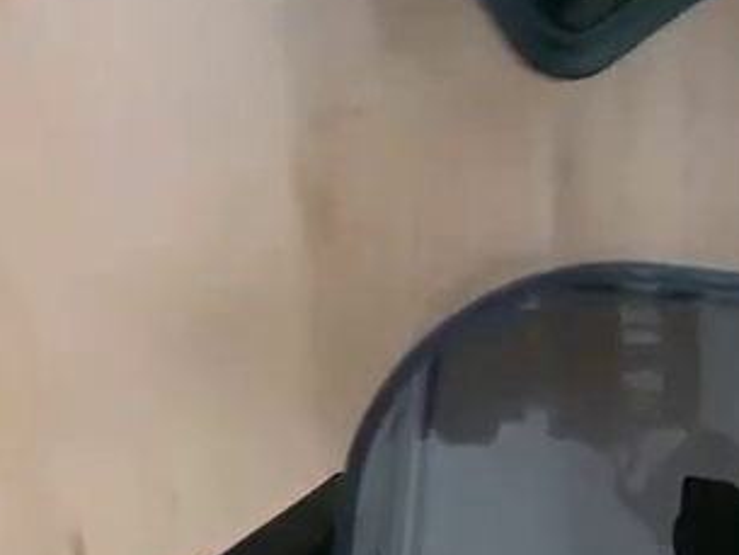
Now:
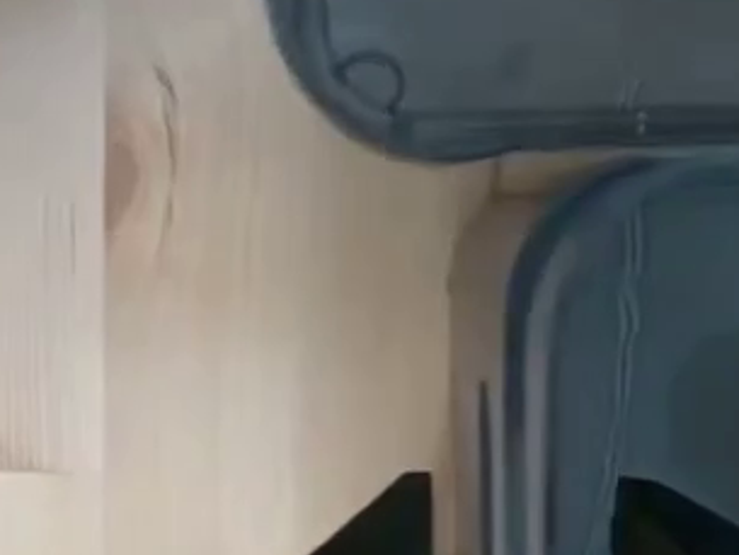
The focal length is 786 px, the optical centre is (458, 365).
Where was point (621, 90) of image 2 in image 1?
out of view
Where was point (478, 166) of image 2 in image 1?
out of view
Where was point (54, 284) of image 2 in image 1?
out of view
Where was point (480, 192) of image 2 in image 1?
out of view
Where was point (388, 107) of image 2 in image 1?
out of view
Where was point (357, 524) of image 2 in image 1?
on the gripper
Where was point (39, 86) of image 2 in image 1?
out of view
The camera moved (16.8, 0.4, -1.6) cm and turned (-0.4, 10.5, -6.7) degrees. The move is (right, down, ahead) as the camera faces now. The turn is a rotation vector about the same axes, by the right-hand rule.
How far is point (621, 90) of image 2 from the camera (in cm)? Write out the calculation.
In image 1: out of view, so can't triangulate
Depth ≈ 20.0 cm
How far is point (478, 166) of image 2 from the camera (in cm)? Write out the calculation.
In image 1: out of view, so can't triangulate
Depth ≈ 19.7 cm
